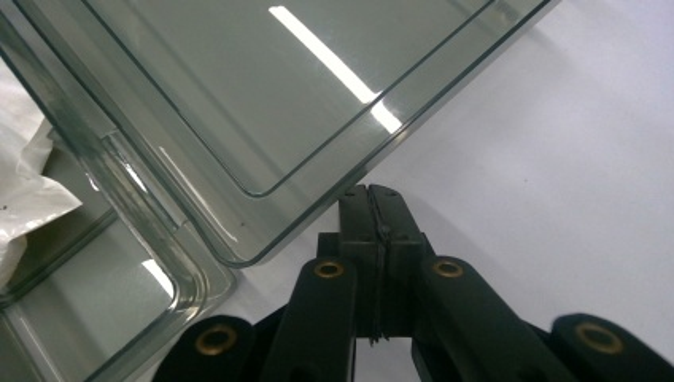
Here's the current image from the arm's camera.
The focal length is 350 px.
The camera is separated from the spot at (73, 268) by 4.5 inches.
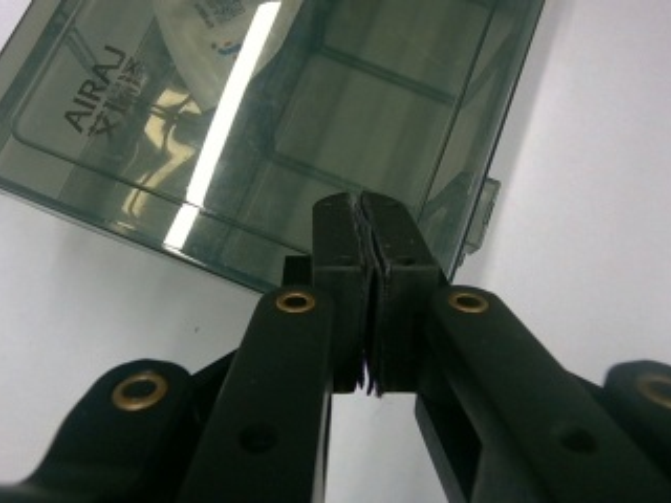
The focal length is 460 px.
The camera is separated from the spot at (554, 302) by 6.6 inches.
